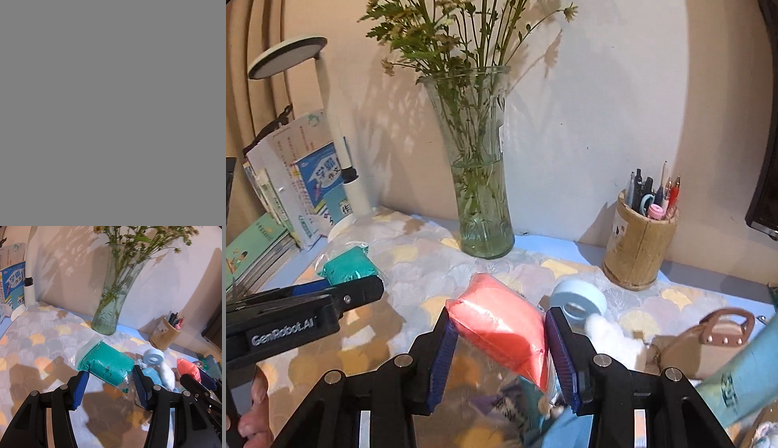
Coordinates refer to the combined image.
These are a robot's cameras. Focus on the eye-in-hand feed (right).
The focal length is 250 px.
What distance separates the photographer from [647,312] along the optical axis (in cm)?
27.0

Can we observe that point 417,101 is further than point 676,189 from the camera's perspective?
Yes

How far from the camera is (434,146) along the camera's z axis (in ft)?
1.39

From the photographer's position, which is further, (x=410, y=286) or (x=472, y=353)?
(x=410, y=286)

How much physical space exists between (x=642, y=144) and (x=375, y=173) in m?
0.54

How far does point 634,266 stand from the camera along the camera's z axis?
288 millimetres

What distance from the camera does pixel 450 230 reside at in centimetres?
46.7

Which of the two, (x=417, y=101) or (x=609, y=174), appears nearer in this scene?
(x=609, y=174)

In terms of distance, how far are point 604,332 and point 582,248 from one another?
20.1 cm

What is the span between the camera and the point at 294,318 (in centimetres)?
7.2

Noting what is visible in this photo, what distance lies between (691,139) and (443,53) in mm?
333

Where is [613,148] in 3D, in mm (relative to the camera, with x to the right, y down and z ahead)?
(153, -107, 306)

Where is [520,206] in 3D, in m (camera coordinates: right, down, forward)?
(0.032, -0.029, 0.420)

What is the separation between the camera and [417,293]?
1.088 feet

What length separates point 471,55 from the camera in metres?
0.24

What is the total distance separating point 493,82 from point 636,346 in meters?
0.34

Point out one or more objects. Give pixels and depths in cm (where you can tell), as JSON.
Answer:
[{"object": "coral clay bag", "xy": [501, 322], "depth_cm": 10.8}, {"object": "glass vase", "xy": [483, 191]}]

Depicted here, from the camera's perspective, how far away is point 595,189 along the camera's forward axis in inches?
13.78
